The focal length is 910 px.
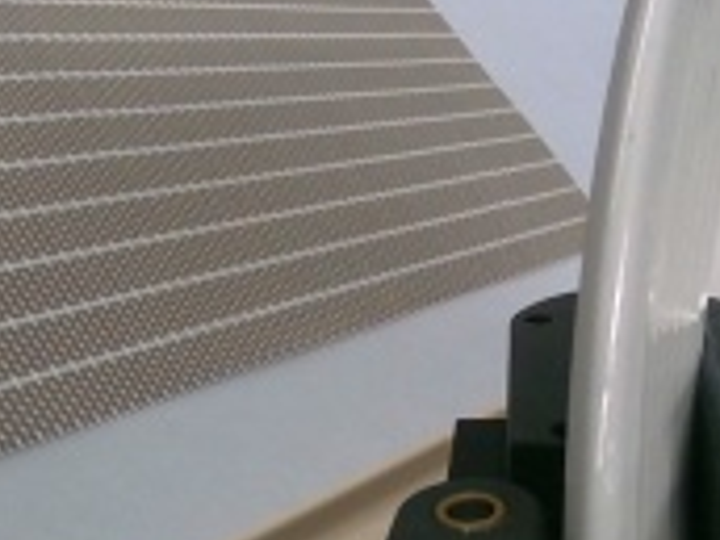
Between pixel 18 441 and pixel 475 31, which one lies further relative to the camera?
pixel 475 31

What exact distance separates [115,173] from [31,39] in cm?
4.3

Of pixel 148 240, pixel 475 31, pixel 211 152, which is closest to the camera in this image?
pixel 148 240

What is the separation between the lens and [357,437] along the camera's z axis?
0.211 metres

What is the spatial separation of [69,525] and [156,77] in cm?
13.0

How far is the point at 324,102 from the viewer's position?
0.288 meters

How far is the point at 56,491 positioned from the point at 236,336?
5.5 centimetres

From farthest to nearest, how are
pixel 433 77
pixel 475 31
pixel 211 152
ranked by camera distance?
pixel 475 31
pixel 433 77
pixel 211 152

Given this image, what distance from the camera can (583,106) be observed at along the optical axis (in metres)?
0.373

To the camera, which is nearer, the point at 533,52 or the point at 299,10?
the point at 299,10

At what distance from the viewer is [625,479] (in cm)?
7.1

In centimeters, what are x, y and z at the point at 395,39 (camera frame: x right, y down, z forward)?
(1.4, -8.0, 33.1)

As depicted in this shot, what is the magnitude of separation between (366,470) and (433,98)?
0.156 metres

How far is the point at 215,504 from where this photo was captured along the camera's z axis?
0.607 ft

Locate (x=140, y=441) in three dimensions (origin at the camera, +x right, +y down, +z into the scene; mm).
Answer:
(-42, 34, 187)

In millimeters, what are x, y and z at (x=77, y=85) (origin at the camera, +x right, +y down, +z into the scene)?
(-67, -44, 243)

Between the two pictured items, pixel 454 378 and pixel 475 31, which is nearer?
pixel 454 378

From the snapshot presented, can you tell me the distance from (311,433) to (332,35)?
0.512 feet

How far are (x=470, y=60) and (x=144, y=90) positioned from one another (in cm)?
14.0

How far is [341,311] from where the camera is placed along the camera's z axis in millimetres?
234

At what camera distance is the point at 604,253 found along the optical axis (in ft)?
0.242

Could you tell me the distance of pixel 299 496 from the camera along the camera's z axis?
19.4 cm

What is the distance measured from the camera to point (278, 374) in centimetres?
21.3
